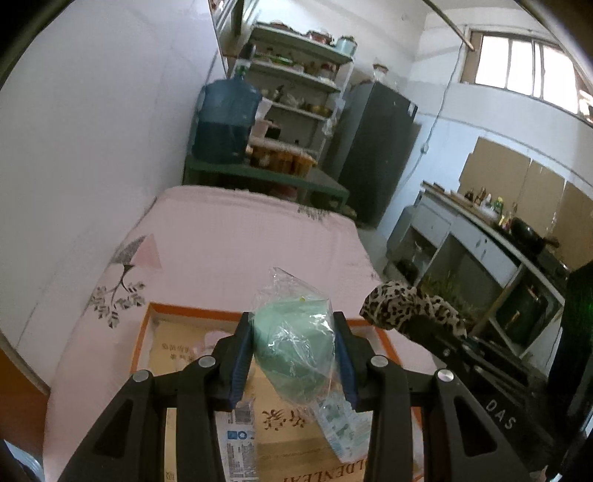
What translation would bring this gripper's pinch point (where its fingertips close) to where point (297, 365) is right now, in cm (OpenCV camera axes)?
(0.2, 1.2, -3.9)

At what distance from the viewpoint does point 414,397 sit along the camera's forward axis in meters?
0.064

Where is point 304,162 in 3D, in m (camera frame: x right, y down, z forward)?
(0.053, -0.463, 1.029)

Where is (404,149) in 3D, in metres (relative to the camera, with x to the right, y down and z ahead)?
(1.135, -1.127, 1.951)

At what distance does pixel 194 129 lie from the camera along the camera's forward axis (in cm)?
81.7

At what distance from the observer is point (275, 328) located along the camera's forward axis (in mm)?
99

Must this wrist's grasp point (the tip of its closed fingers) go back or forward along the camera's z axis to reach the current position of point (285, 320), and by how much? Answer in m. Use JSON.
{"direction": "back", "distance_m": 0.029}

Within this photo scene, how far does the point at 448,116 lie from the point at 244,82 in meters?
1.927

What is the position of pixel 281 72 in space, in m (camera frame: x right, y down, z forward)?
(-0.109, -1.642, 1.505)

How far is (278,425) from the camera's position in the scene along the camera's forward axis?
6.81 inches

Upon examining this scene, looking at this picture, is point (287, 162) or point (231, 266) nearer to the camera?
point (231, 266)

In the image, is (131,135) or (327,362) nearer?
(327,362)

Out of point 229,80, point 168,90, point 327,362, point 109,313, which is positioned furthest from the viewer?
point 229,80

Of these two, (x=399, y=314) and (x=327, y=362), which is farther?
(x=399, y=314)

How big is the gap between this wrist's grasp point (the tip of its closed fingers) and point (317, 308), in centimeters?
2.5

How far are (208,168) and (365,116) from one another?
5.091 ft

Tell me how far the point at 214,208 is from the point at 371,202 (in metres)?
2.070

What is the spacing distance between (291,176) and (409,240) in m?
0.980

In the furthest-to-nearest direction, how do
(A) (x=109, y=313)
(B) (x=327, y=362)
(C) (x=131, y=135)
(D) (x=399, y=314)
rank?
1. (C) (x=131, y=135)
2. (A) (x=109, y=313)
3. (D) (x=399, y=314)
4. (B) (x=327, y=362)

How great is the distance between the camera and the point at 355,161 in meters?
1.927

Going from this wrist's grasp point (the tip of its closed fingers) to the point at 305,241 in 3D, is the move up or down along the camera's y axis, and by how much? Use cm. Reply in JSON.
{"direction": "up", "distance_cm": 7.3}

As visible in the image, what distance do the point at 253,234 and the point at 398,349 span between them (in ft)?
1.131

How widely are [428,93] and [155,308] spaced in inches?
110.64

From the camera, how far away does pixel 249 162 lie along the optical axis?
3.321 feet

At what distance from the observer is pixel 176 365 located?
19.2 cm

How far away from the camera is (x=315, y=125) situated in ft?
6.641

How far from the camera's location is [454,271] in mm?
1298
